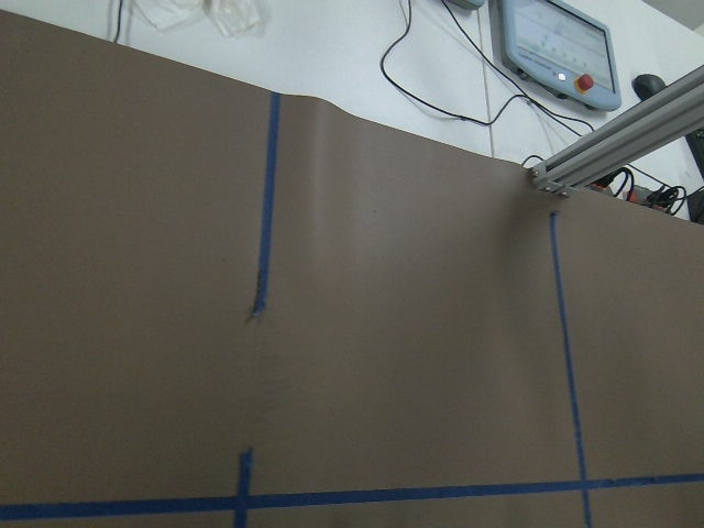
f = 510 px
[request] checking depth order, pixel (388, 235) or pixel (559, 314) nearer the camera?
[reply] Pixel (388, 235) is closer.
[request] As seen in the photo, which lies farther from the camera: pixel (559, 216) or pixel (365, 485)?
[reply] Looks like pixel (559, 216).
[request] Depth to pixel (10, 92), please.
[reply] I'd say 0.418 m.
[request] Is the camera closer to pixel (136, 58) than to pixel (592, 459)? Write 1 for yes and 0 for no.
[reply] 1
[request] Tell me the distance between pixel (136, 58) and pixel (559, 314).
[reply] About 0.556 m, straight-line.
[request] how far is it pixel (10, 92) to pixel (388, 235)
[reply] Approximately 0.367 m.
